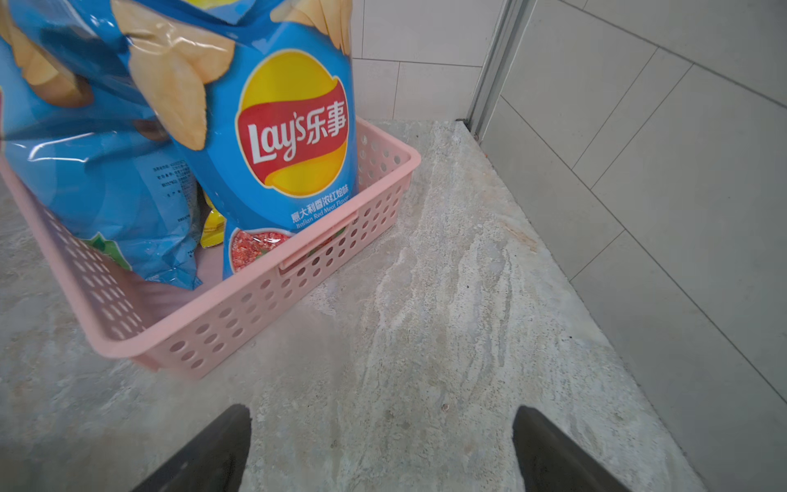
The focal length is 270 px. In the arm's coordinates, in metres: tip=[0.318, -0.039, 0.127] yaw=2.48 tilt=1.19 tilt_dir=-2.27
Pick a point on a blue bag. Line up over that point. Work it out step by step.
Blue bag: at (294, 140)
Spot straight below the gripper: (368, 468)
Error right in the picture: about -0.059 m
Error up in the picture: about 0.142 m
Picture right, in the arm's axes = (cos(yaw), sin(yaw)) = (cos(2.48), sin(2.48)) = (-0.789, 0.614)
Picture up, in the arm's axes = (-sin(yaw), cos(yaw)) = (-0.614, -0.789)
Move = error right * picture right + error up * picture up = -0.059 * (-0.789, 0.614) + 0.142 * (-0.614, -0.789) = (-0.041, -0.148) m
New position = tip + move = (0.318, -0.039) + (-0.041, -0.148) = (0.277, -0.187) m
Distance to move = sqrt((-0.041)^2 + (-0.148)^2) = 0.154 m
Already lined up (within 0.02 m)? 0.154 >= 0.02, so no
